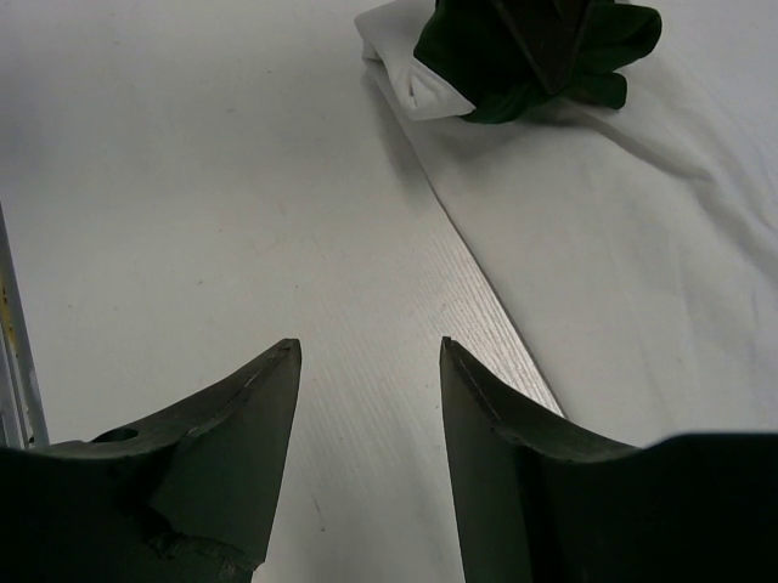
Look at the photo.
How far left or right of the fingertips is the white cloth seen at (620, 230)? Roughly is fine. -> 15 cm to the right.
I need to line up with the green cloth seen at (466, 43). How far sideways? Roughly is fine. -> 5 cm to the right.
Given the gripper's current pointing direction, how far ahead of the fingertips is the white cloth seen at (620, 230)? Roughly is fine. -> 14 cm.
